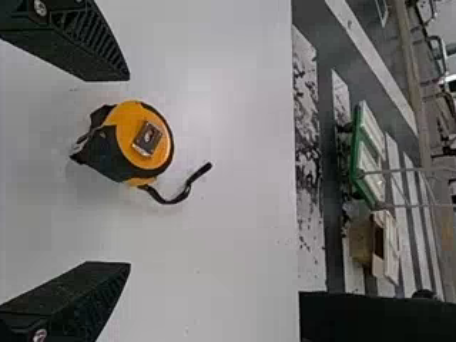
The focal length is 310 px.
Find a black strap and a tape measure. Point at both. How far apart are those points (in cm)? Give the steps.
Black strap: pixel (207, 167), depth ~ 37.3 cm
Tape measure: pixel (124, 147), depth ~ 26.7 cm
Offset in the image plane ~ 6.1 cm
Depth offset = 37.3 - 26.7 = 10.6 cm
Straight-line distance = sqrt(offset in the image plane**2 + depth offset**2) = sqrt(6.1**2 + 10.6**2) = 12.2 cm
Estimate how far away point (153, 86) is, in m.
0.354
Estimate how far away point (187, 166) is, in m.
0.371
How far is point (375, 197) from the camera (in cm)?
267.1
